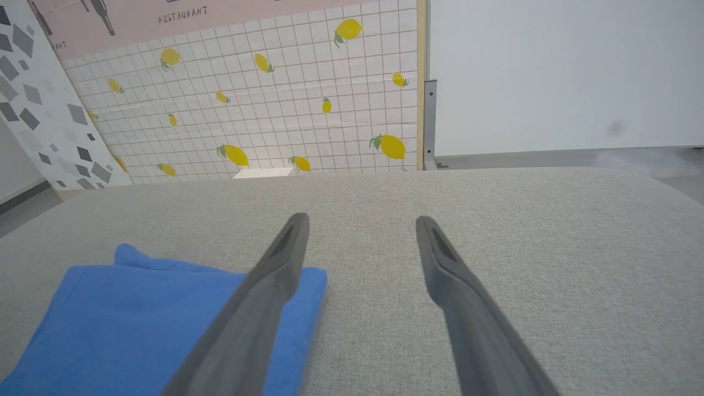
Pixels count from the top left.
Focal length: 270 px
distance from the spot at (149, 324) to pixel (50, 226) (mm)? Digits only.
408
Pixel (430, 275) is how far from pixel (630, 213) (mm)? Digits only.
339
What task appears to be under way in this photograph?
The gripper appears to be handling or folding cloth.
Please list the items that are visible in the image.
Blue cloth, grey fabric-like surface, two gripper fingers, lemon-patterned sheet, white panel
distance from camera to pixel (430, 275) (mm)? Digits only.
89
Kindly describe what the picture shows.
Two grey gripper fingers extend over a greyish-beige surface with a blue cloth lying on the left, in front of a lemon-patterned grid backdrop and a white panel.
